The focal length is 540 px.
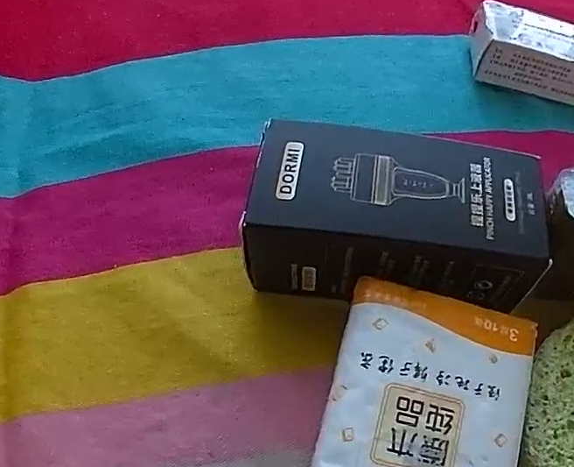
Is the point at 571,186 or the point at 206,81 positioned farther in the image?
the point at 206,81

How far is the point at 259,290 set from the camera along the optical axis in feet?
0.548

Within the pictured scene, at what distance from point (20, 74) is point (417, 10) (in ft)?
0.617

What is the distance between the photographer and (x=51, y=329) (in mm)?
164

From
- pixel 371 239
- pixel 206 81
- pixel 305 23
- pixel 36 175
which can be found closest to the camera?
pixel 371 239

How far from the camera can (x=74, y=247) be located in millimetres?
180

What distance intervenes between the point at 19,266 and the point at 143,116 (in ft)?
0.245

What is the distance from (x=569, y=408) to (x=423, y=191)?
0.074 m

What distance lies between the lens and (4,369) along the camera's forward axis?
15.7 cm

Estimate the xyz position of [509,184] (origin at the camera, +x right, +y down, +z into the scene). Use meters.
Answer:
(0.061, -0.015, 0.142)

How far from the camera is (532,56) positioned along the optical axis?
7.77 inches

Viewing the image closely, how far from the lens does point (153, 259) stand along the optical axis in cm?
17.6

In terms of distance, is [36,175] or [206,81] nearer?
[36,175]

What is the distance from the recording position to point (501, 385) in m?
0.123

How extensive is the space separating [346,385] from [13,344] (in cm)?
11.3

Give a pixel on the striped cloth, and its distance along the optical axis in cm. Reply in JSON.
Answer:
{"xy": [69, 114], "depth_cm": 21.3}

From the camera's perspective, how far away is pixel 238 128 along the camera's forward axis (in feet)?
0.673

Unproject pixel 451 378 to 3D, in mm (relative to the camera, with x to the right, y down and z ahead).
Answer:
(40, 35, 123)
